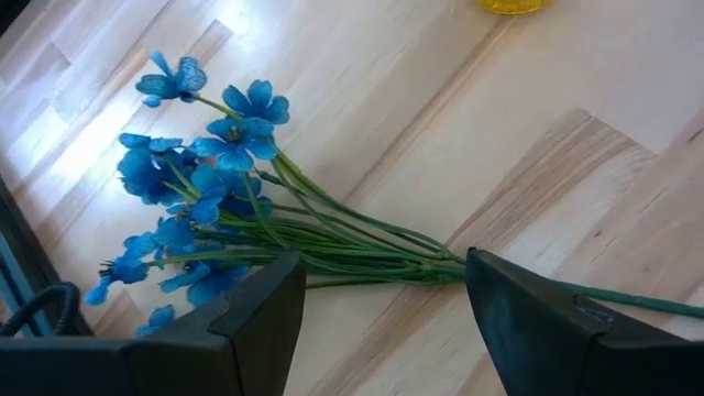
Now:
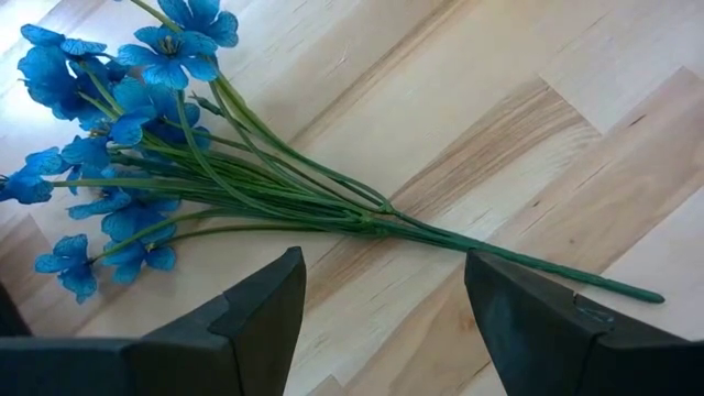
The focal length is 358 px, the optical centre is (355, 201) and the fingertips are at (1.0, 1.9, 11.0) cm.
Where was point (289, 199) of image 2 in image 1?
[352, 256]
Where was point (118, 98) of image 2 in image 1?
[195, 183]
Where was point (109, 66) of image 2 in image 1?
[184, 154]
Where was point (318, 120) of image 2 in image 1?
[369, 176]
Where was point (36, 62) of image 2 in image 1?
[130, 162]
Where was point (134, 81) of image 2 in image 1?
[207, 166]
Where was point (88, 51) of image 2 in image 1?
[169, 146]
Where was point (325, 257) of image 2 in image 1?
[390, 308]
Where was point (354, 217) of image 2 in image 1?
[414, 266]
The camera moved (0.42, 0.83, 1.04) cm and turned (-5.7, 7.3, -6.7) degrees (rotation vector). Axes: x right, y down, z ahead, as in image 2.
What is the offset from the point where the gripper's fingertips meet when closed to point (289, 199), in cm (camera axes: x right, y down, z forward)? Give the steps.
Match in image 1: (352, 256)
Lens distortion: small
With the camera's turn undone = (352, 256) rotated by (5.7, -7.3, 6.7) degrees = (302, 217)
Disparity in y = 217 − 199 = 18 px
Pixels from centre = 217 − 201 = 16 px
Depth = (focal length × move down − pixels from centre × move ahead) ÷ disparity = (358 × 0.83 − 16 × 1.04) ÷ 18 = (297.14 − 16.64) ÷ 18 = 280.5 ÷ 18 = 15.6 cm
Right of the camera = (x − centre x) × depth ÷ focal length = (289 − 355) × 15.6 ÷ 358 = -2.9 cm
Down from the camera = (y − centre y) × depth ÷ focal length = (199 − 201) × 15.6 ÷ 358 = -0.1 cm
From the fingertips = (right, down, depth) − fingertips = (-2.9, -0.1, 15.6) − (1.0, 1.9, 11.0) = (-3.9, -2.0, 4.6) cm
Between the fingers? no
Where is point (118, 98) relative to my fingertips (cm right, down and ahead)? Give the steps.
Match in image 1: (195, 183)
Lens distortion: small
With the camera's turn undone = (195, 183) rotated by (5.7, -7.3, 6.7) degrees = (140, 121)
Disparity in y = 121 − 98 = 23 px
Pixels from centre = 121 − 201 = -80 px
Depth = (focal length × move down − pixels from centre × move ahead) ÷ disparity = (358 × 0.83 − (-80) × 1.04) ÷ 23 = (297.14 − (-83.2)) ÷ 23 = 380.34 ÷ 23 = 16.5 cm
Right of the camera ≈ -11.1 cm
Down from the camera ≈ -4.8 cm
From the fingertips = (right, down, depth) − fingertips = (-11.1, -4.8, 16.5) − (1.0, 1.9, 11.0) = (-12.1, -6.7, 5.5) cm
Between the fingers? no
